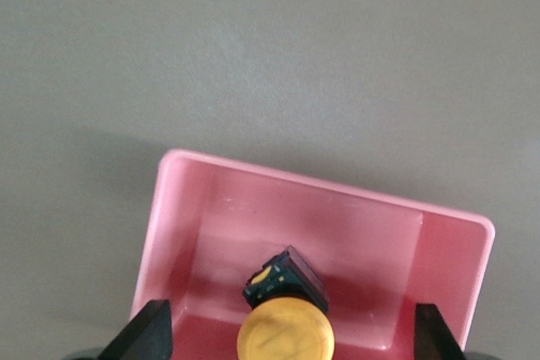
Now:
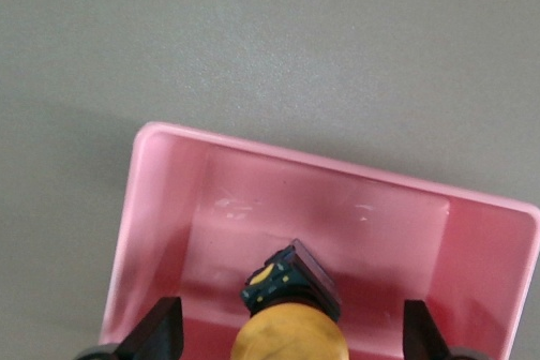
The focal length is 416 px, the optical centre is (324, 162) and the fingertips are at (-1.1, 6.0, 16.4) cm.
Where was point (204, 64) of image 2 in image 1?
[210, 94]
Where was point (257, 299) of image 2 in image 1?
[257, 296]
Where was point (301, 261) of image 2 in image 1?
[294, 265]
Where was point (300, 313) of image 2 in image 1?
[294, 305]
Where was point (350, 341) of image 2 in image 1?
[337, 332]
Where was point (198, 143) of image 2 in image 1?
[210, 165]
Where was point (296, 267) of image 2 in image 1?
[290, 269]
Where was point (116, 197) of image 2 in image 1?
[132, 209]
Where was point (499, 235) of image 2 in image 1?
[459, 241]
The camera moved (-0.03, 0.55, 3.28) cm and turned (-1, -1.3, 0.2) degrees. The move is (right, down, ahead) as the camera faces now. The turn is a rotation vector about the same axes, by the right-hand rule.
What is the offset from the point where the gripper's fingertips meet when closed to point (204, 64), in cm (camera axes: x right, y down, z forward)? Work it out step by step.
Same point in image 1: (210, 94)
Lens distortion: small
Corrected for the turn = (210, 94) rotated by (1, 1.3, -0.2) degrees = (220, 87)
Disparity in y = 87 − 64 = 23 px
Pixels from centre = 87 − 162 = -75 px
Depth = (focal length × move down − pixels from centre × move ahead) ÷ disparity = (416 × 0.55 − (-75) × 3.28) ÷ 23 = (228.8 − (-246)) ÷ 23 = 474.8 ÷ 23 = 20.6 cm
Right of the camera = (x − centre x) × depth ÷ focal length = (204 − 324) × 20.6 ÷ 416 = -5.9 cm
Down from the camera = (y − centre y) × depth ÷ focal length = (64 − 162) × 20.6 ÷ 416 = -4.9 cm
From the fingertips = (right, down, depth) − fingertips = (-5.9, -4.9, 20.6) − (-1.1, 6.0, 16.4) = (-4.8, -10.9, 4.2) cm
Between the fingers? no
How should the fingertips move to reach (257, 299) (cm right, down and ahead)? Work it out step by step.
Same point in image 1: (257, 296)
Lens distortion: small
Corrected for the turn = (257, 296) rotated by (1, 1.3, -0.2) degrees = (267, 288)
Disparity in y = 288 − 299 = -11 px
Pixels from centre = 288 − 162 = 126 px
Depth = (focal length × move down − pixels from centre × move ahead) ÷ disparity = (416 × 0.55 − 126 × 3.28) ÷ (-11) = (228.8 − 413.28) ÷ (-11) = -184.48 ÷ (-11) = 16.8 cm
Right of the camera = (x − centre x) × depth ÷ focal length = (257 − 324) × 16.8 ÷ 416 = -2.7 cm
Down from the camera = (y − centre y) × depth ÷ focal length = (299 − 162) × 16.8 ÷ 416 = 5.5 cm
From the fingertips = (right, down, depth) − fingertips = (-2.7, 5.5, 16.8) − (-1.1, 6.0, 16.4) = (-1.6, -0.5, 0.4) cm
Between the fingers? yes
